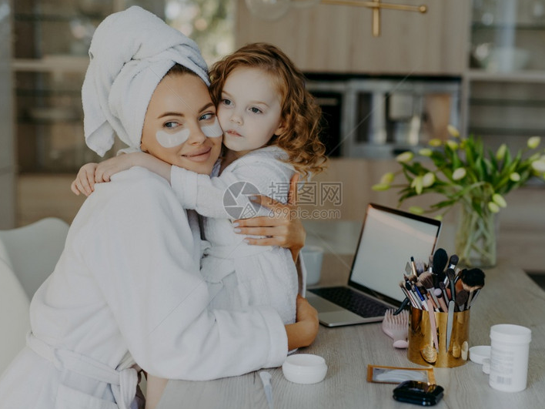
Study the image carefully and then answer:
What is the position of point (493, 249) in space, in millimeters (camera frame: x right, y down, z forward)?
(649, 134, 1949)

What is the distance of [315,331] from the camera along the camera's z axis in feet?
3.96

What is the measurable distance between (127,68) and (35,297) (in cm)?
43

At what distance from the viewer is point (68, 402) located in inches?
42.1

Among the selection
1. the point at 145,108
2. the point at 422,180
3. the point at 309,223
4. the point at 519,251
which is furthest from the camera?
the point at 519,251

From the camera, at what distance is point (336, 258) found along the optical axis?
2.08 meters

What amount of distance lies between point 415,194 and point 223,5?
2.06 meters

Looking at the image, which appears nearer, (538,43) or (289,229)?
(289,229)

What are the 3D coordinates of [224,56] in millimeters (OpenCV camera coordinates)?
(-92, -283, 1274)

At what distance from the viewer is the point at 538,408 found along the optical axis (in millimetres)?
983

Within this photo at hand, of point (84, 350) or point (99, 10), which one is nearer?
point (84, 350)

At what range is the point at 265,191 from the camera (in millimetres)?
1219

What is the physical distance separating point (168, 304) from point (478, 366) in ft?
1.79

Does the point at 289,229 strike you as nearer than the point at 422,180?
Yes

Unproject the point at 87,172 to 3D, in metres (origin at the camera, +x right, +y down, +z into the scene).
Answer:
(-0.33, -0.06, 1.19)

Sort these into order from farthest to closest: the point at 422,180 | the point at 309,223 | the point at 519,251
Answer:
the point at 519,251 → the point at 422,180 → the point at 309,223

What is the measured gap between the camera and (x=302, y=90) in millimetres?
1274

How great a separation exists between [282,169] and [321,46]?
2.28 meters

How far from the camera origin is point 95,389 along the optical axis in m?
1.12

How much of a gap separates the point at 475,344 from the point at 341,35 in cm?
239

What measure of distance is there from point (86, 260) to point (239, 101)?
1.30 ft

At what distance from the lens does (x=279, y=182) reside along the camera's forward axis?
1.23 metres

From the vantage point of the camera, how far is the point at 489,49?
3507mm
